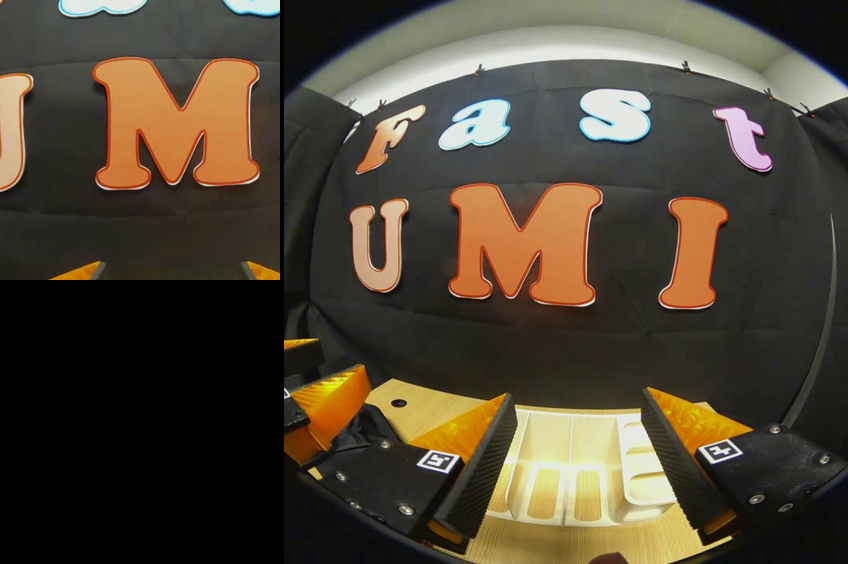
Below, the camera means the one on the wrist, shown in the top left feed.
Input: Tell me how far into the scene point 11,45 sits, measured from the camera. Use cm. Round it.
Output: 60
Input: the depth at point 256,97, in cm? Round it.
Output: 58
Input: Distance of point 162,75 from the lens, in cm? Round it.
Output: 58
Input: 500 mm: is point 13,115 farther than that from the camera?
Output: Yes.
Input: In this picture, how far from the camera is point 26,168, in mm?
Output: 604
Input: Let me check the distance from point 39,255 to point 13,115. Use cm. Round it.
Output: 40
